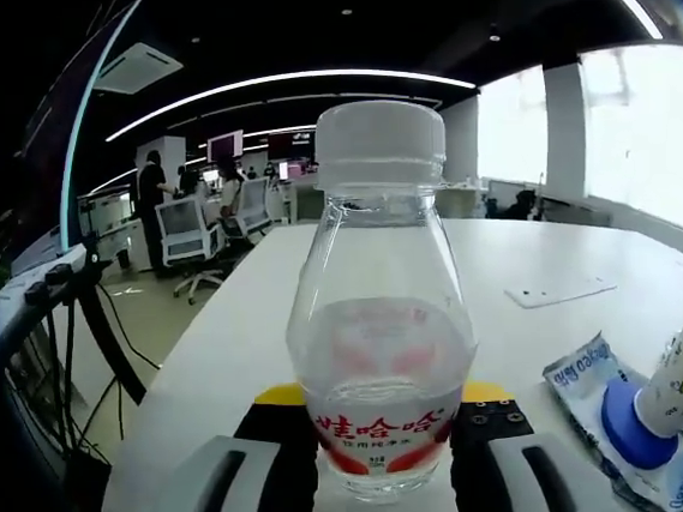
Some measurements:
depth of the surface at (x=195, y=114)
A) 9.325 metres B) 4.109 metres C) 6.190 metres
B
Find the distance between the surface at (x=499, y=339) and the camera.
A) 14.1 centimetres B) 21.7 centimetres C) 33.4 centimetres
B
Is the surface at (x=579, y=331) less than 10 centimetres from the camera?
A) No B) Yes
A
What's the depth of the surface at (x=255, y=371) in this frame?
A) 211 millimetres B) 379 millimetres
A
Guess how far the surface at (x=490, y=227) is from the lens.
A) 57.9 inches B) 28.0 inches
B
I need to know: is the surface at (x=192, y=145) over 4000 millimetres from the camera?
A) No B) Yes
B
